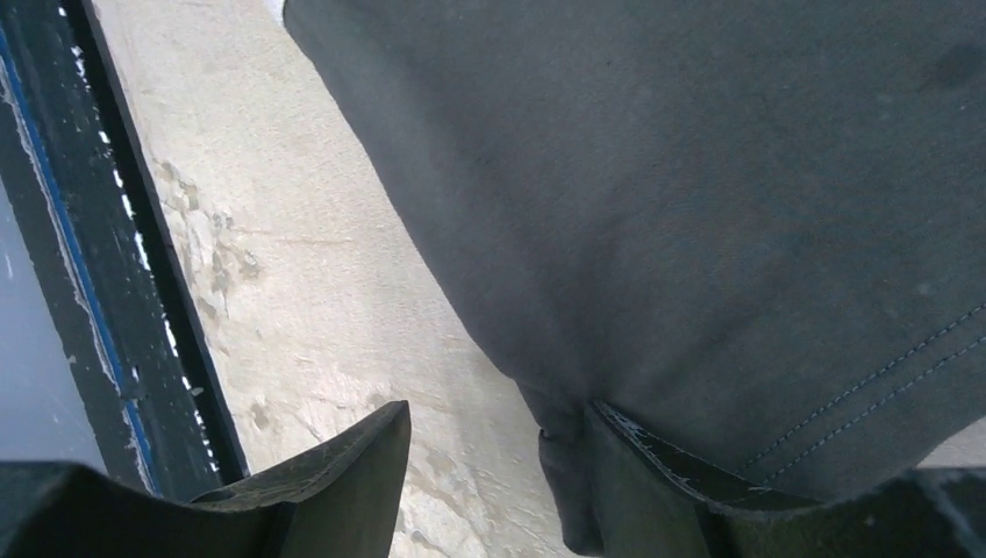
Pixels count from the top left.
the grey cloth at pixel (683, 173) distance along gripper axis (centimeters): 2.5
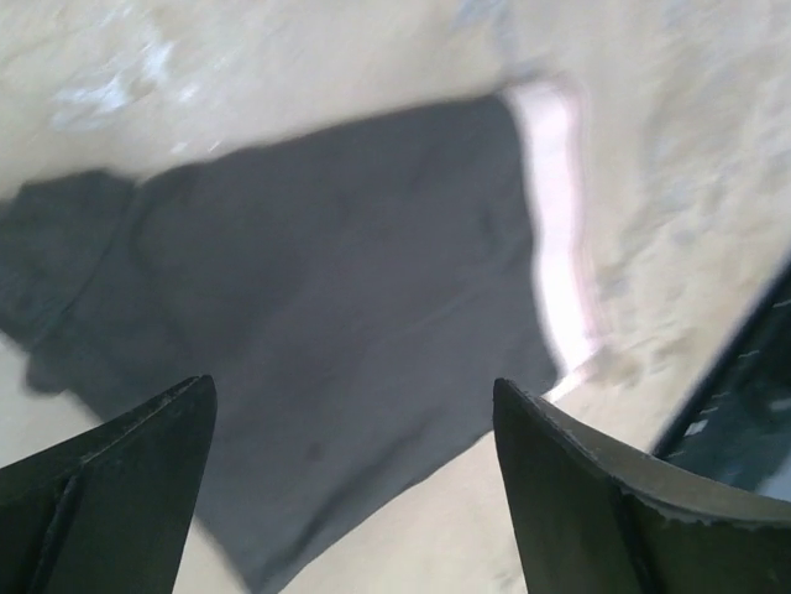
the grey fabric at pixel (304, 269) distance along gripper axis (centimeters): 7.3
